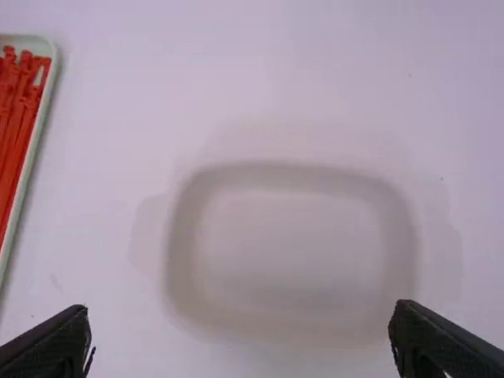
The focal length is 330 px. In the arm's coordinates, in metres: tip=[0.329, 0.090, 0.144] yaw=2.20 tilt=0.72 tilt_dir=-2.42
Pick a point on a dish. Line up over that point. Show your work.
Dish: pixel (288, 240)
Going straight down, the gripper lands at: (262, 300)
Gap right in the image ≈ 0.023 m
Gap up in the image ≈ 0.049 m
Image right, in the arm's axes = (cos(yaw), sin(yaw)) = (cos(2.20), sin(2.20)) = (-0.589, 0.808)
Image up, in the arm's axes = (-sin(yaw), cos(yaw)) = (-0.808, -0.589)
Move = gap right × image right + gap up × image up = 0.023 × (-0.589, 0.808) + 0.049 × (-0.808, -0.589) = (-0.053, -0.010) m
New position = tip + move = (0.329, 0.090) + (-0.053, -0.010) = (0.276, 0.080) m
Distance to move = √((-0.053)² + (-0.010)²) = 0.054 m
Lined up before the move (within 0.02 m)? 0.054 ≥ 0.02, so no
